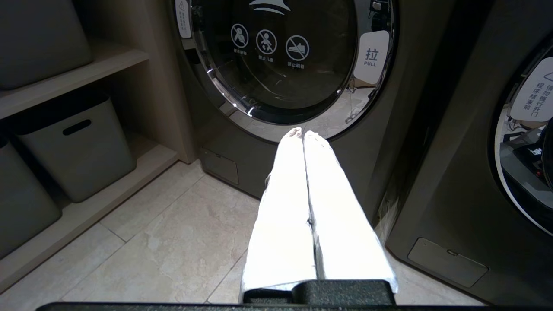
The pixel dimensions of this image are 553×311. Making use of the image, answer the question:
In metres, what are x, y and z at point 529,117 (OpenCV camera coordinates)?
(0.405, -0.060, 0.448)

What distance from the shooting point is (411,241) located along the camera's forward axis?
2.488ft

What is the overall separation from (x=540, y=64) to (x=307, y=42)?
1.251ft

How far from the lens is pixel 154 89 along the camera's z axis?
3.226ft

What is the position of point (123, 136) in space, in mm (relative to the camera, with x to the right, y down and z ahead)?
(-529, -67, 982)

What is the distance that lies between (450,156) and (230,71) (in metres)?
0.546

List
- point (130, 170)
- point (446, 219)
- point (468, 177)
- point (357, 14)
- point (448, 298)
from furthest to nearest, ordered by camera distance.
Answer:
point (130, 170), point (448, 298), point (446, 219), point (468, 177), point (357, 14)

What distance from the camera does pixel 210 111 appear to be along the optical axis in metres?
0.864

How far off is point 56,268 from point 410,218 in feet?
3.321

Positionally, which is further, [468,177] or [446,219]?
[446,219]

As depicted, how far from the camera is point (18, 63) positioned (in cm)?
67.9

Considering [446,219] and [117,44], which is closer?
[446,219]

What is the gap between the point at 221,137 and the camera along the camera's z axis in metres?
0.913

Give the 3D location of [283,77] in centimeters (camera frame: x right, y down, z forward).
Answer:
(1.7, -18.6, 67.0)

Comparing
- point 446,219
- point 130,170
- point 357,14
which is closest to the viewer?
point 357,14

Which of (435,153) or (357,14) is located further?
(435,153)

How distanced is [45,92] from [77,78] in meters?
0.087

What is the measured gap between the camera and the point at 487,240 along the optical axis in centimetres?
62.4

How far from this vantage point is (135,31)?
2.787 ft

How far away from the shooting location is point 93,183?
0.956 meters

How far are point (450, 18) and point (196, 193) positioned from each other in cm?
90.5

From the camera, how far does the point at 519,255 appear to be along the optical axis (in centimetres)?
60.1

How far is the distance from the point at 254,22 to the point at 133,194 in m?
0.778
